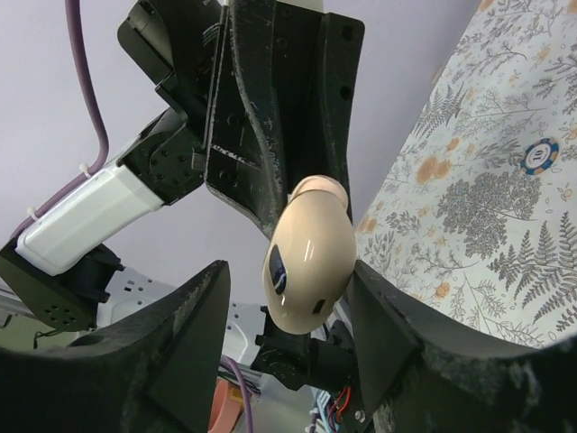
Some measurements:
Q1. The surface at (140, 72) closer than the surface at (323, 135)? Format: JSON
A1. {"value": false}

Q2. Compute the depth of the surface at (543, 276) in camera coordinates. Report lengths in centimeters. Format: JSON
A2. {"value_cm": 33}

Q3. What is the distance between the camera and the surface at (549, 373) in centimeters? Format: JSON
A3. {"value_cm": 4}

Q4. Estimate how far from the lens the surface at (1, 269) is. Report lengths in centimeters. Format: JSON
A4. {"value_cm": 39}

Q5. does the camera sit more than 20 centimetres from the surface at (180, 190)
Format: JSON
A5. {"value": true}

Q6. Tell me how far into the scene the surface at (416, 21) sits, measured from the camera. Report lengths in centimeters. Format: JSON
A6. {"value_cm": 73}

